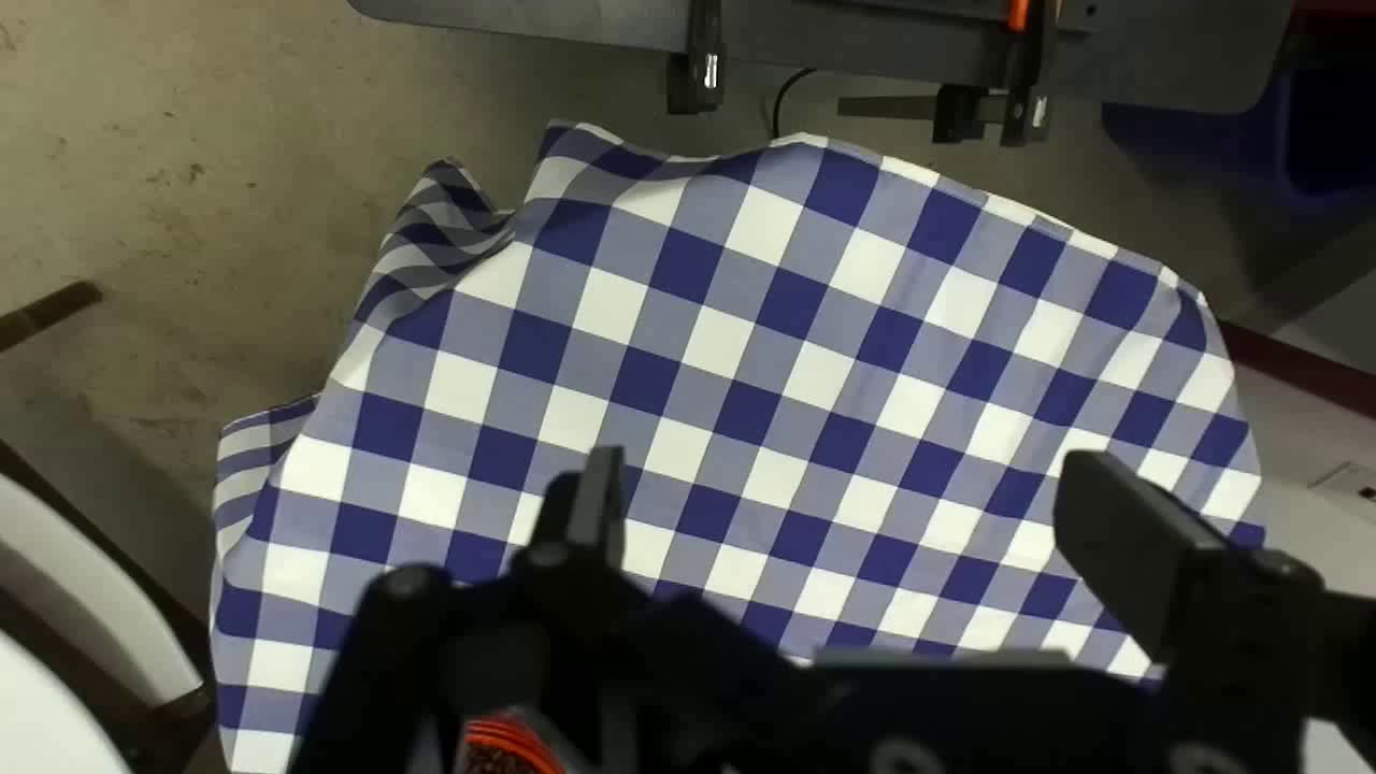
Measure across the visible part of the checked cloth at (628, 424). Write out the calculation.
Physical size ≈ 88.5 cm
Edge pixels: (219, 470), (1227, 358)
Apparent size = √((1227 - 219)² + (470 - 358)²) = 1014 px
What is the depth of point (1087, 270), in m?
0.616
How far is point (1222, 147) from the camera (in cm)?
135.8
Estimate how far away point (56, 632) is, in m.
0.939
